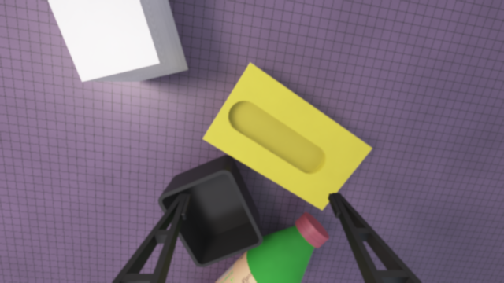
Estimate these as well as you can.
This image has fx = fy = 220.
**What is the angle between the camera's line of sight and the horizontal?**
75°.

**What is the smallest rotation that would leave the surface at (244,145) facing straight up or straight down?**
0°.

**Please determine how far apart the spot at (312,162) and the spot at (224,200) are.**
9.6 cm.

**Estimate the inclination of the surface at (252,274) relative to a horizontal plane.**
52°.

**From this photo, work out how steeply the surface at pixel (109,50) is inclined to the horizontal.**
0°.

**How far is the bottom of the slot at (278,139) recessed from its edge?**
0.7 cm.

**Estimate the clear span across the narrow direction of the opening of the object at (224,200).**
5.9 cm.

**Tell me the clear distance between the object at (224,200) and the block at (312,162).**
1.2 cm.

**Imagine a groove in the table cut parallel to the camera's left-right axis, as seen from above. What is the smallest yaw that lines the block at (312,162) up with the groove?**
33°.

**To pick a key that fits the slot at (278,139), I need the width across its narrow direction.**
2.4 cm.

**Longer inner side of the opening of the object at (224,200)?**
7.3 cm.

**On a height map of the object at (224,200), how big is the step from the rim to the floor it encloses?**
3.5 cm.

